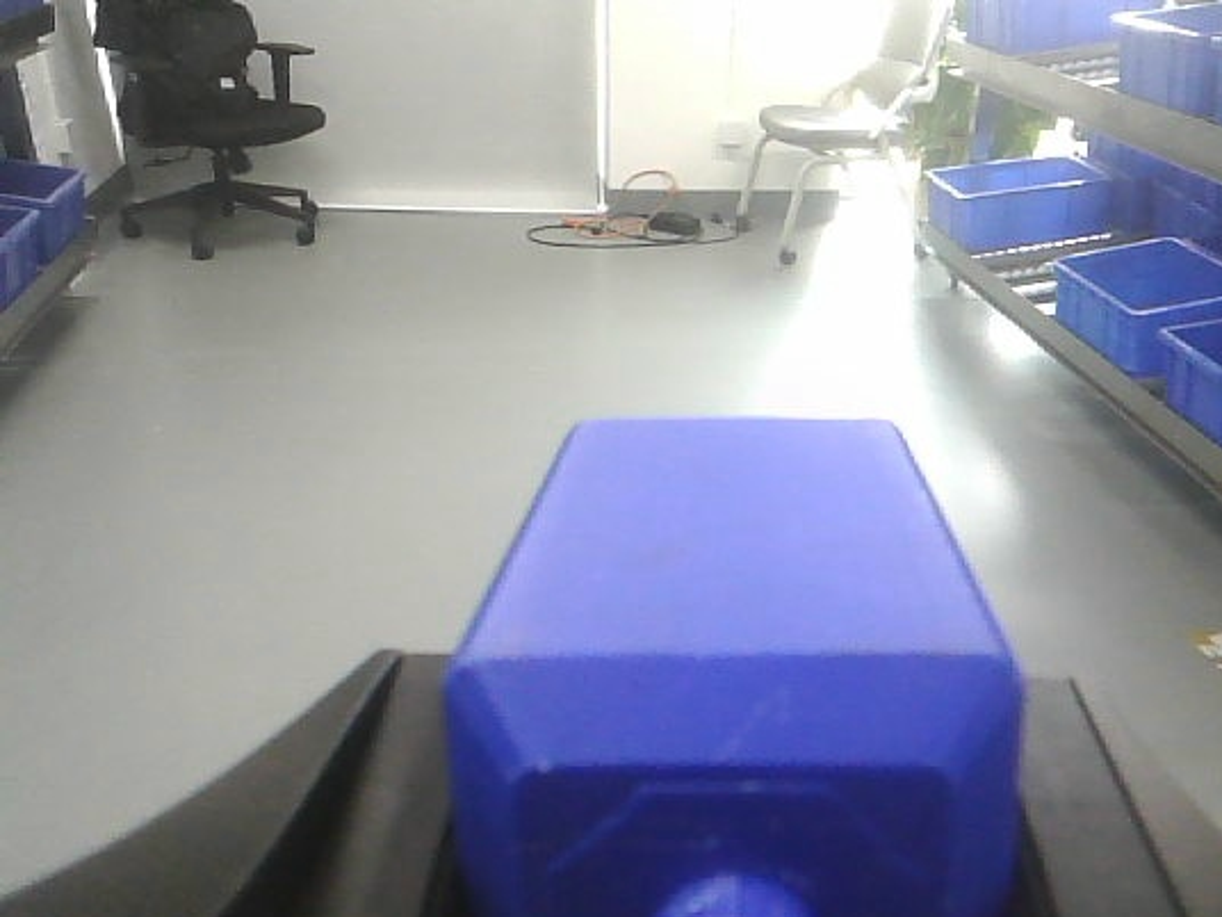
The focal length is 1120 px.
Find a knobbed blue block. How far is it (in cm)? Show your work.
Position in the image: (737, 690)
Endpoints: (452, 757), (1015, 757)
Size in the image = 1015 - 452 = 563 px
Actual size ≈ 4.1 cm
Distance from the camera = focal length × actual size / size in the image = 1120 × 4.1 / 563 = 8.2 cm
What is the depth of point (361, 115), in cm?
384.2
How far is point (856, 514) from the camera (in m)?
0.100
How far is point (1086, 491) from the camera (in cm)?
231.1
